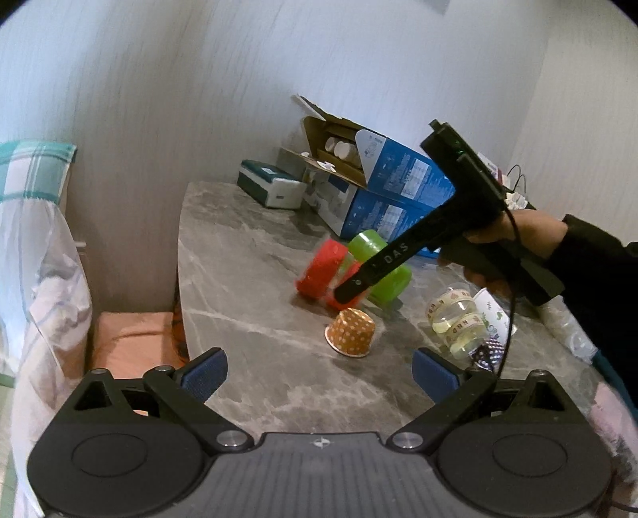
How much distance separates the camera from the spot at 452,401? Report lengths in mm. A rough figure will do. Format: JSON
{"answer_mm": 74}
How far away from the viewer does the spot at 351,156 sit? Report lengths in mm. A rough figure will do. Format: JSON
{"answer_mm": 541}
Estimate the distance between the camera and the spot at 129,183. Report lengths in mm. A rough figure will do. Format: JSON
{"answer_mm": 525}
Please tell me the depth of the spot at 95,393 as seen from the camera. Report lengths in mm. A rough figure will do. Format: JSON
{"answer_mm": 71}
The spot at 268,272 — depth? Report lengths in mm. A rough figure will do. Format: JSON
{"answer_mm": 350}
